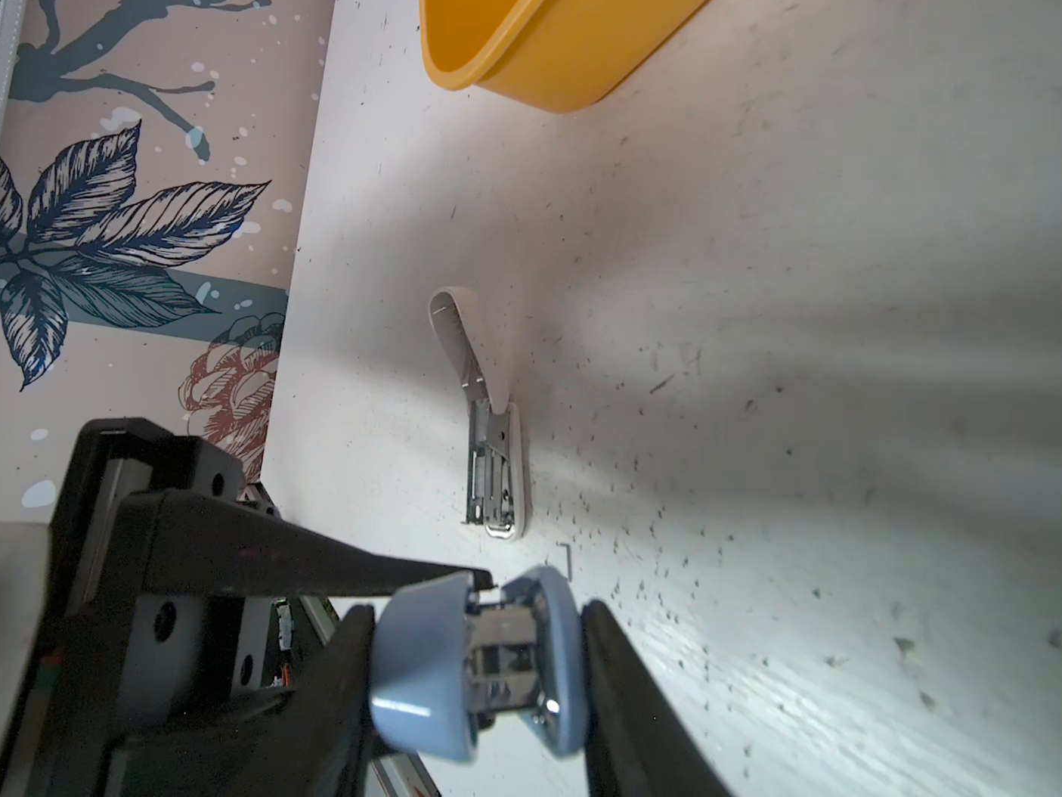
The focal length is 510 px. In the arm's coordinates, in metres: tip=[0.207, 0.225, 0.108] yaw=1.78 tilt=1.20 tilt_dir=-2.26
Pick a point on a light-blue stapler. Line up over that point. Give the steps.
Light-blue stapler: pixel (474, 666)
Going straight down, the gripper lands at: (472, 626)
Gap right in the picture ~ 0.009 m
Gap up in the picture ~ -0.004 m
Picture right, in the arm's axes = (cos(yaw), sin(yaw)) = (cos(1.78), sin(1.78)) = (-0.208, 0.978)
Picture up, in the arm's axes = (-sin(yaw), cos(yaw)) = (-0.978, -0.208)
Move = gap right * picture right + gap up * picture up = 0.009 * (-0.208, 0.978) + (-0.004) * (-0.978, -0.208) = (0.002, 0.010) m
Goal = tip + move = (0.207, 0.225) + (0.002, 0.010) = (0.209, 0.235) m
Length of the move = sqrt(0.002**2 + 0.010**2) = 0.010 m
Lined up before the move (within 0.02 m)? 0.010 < 0.02, so yes
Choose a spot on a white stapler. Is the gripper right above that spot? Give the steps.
White stapler: pixel (489, 424)
Going straight down, the gripper lands at: (472, 626)
Gap right in the picture ~ -0.101 m, after correcting for the viewing angle (in raw pixels, the point is right of the landing spot)
Gap up in the picture ~ 0.059 m
Picture right, in the arm's axes = (cos(yaw), sin(yaw)) = (cos(1.78), sin(1.78)) = (-0.208, 0.978)
Picture up, in the arm's axes = (-sin(yaw), cos(yaw)) = (-0.978, -0.208)
Move = gap right * picture right + gap up * picture up = -0.101 * (-0.208, 0.978) + 0.059 * (-0.978, -0.208) = (-0.037, -0.111) m
Goal = tip + move = (0.207, 0.225) + (-0.037, -0.111) = (0.170, 0.114) m
Length of the move = sqrt((-0.037)**2 + (-0.111)**2) = 0.117 m
Lined up (within 0.02 m)? 0.117 >= 0.02, so no
